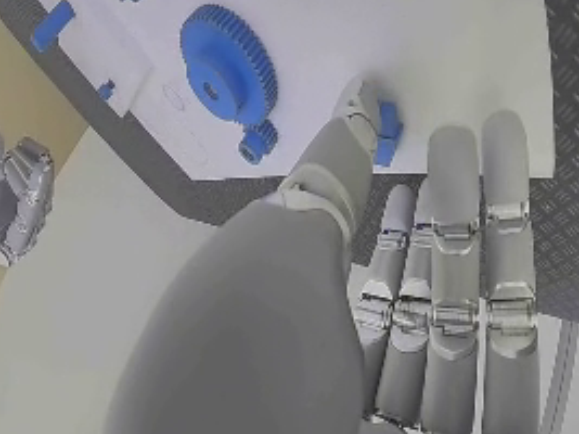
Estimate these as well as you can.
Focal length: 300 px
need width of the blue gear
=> 5.7 cm, roughly.
